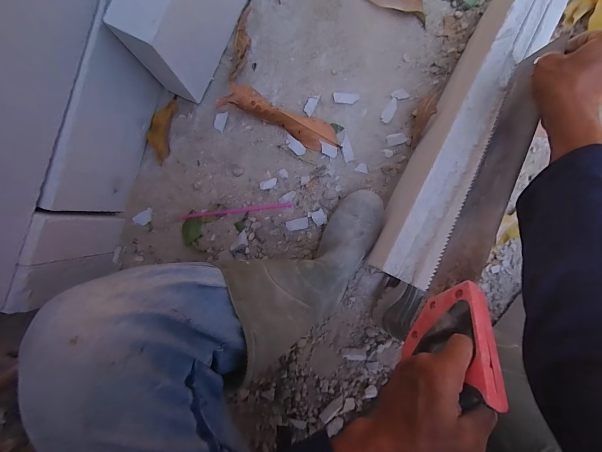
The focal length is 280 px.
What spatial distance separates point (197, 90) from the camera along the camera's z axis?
21.98 inches

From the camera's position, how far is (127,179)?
555mm

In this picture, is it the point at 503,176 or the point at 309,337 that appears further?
the point at 309,337

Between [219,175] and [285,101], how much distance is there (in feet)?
0.693

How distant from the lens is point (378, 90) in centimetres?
60.1

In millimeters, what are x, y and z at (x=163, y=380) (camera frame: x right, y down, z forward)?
(-107, 120, 216)

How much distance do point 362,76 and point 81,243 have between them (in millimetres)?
632

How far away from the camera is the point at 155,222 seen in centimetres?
59.7

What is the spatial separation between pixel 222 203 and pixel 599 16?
0.894 metres

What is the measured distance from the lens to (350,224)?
53.8 centimetres

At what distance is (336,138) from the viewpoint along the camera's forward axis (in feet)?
1.919

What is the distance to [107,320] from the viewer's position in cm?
19.0

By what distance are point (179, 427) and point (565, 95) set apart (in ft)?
1.622

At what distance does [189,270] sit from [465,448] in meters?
0.281

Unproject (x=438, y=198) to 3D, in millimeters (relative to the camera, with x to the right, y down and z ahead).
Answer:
(211, -42, 425)

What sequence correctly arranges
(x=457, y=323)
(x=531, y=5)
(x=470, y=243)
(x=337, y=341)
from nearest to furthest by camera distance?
1. (x=457, y=323)
2. (x=470, y=243)
3. (x=531, y=5)
4. (x=337, y=341)

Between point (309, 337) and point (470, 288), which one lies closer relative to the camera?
point (470, 288)

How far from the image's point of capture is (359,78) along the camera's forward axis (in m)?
0.597

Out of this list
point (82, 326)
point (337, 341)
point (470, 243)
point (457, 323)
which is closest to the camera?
point (82, 326)

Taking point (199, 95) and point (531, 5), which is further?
point (199, 95)

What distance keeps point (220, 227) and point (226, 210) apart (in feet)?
0.128

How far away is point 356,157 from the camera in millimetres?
600

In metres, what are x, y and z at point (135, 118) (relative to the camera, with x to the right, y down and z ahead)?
(-0.314, -0.205, 0.528)
